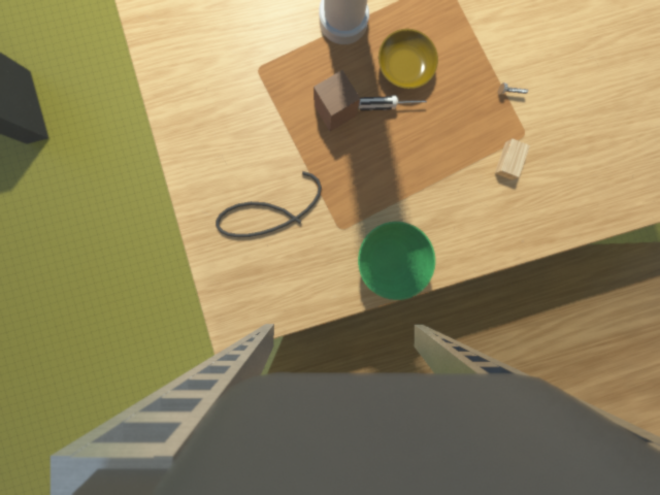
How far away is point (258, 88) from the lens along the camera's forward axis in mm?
477

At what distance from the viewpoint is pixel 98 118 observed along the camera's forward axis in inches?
42.59

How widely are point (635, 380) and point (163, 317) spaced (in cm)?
131.2

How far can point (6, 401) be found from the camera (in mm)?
1040

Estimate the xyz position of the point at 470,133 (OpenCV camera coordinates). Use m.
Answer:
(0.262, -0.212, 0.490)

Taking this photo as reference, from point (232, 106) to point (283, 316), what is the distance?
38.6 cm

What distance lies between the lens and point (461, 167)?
488mm

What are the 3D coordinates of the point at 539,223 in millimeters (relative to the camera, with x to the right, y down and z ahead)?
(392, -45, 492)

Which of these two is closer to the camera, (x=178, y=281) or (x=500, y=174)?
(x=500, y=174)

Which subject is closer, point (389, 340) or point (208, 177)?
point (208, 177)

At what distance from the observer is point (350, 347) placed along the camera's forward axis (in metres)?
0.767

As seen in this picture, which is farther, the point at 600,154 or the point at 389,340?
the point at 389,340

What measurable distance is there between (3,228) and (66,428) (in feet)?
2.747

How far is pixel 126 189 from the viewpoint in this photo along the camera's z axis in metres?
1.079

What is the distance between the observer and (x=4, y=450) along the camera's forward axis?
3.398 feet

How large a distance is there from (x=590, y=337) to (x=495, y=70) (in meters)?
0.525

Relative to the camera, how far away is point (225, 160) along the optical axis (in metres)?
0.471
